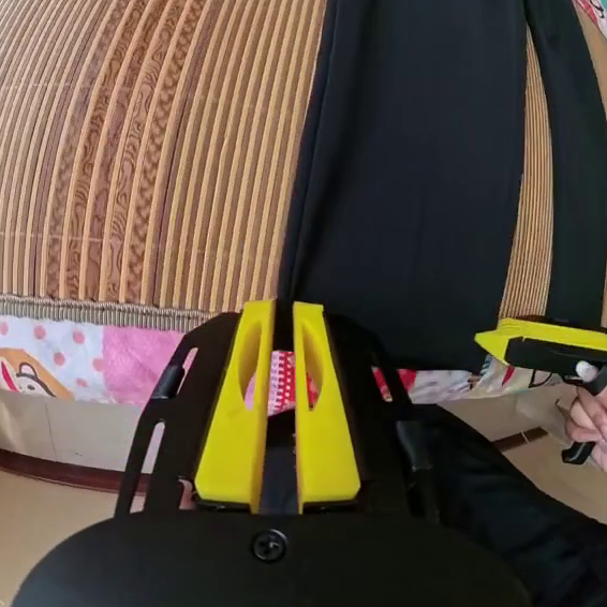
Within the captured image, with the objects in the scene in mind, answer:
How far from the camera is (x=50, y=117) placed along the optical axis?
145 mm

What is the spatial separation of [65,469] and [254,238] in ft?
4.388

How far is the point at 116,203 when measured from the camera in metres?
0.179

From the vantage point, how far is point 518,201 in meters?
0.277

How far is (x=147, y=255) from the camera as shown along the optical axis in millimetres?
193

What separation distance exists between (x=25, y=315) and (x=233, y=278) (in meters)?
0.164

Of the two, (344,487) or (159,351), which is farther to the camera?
(159,351)

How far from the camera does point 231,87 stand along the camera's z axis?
191 millimetres

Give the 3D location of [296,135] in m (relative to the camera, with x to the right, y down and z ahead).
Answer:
(-0.004, -0.127, 0.211)

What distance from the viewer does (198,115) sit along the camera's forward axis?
18.8cm

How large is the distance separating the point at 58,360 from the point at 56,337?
0.018 m

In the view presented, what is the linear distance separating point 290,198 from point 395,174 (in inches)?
3.47

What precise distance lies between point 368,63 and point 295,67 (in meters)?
0.060

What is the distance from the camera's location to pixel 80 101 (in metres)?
0.152

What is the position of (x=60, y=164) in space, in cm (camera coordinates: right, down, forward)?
(-16.8, -9.9, 15.7)

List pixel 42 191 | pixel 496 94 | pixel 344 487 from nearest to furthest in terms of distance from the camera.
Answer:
1. pixel 344 487
2. pixel 42 191
3. pixel 496 94

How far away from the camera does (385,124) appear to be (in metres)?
0.217

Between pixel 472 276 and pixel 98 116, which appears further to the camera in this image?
pixel 472 276

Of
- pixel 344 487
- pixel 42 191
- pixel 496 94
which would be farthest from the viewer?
pixel 496 94

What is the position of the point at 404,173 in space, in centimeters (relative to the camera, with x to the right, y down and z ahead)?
(8.4, -10.6, 22.9)

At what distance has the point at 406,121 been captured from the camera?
0.222 m

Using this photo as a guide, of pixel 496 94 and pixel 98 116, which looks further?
pixel 496 94

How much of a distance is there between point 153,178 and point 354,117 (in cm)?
15.5
